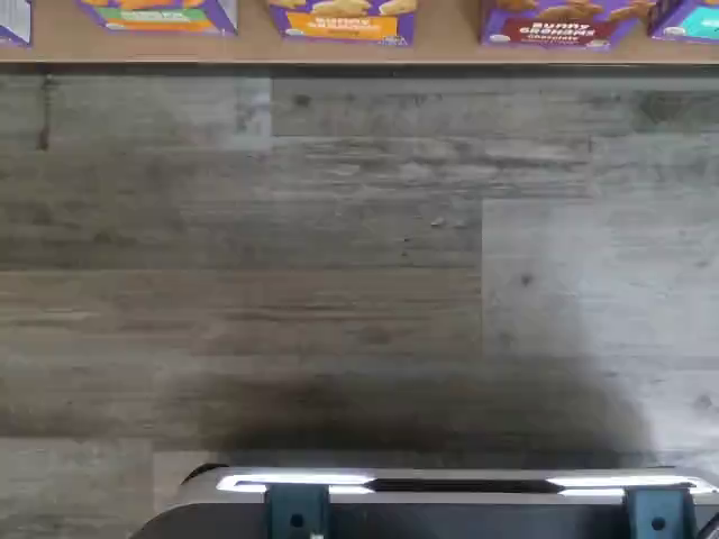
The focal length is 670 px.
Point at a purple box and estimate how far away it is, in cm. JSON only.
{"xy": [365, 21], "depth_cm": 65.3}
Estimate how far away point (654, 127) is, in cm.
78.6
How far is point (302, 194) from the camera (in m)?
0.795
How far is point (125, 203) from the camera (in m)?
0.800
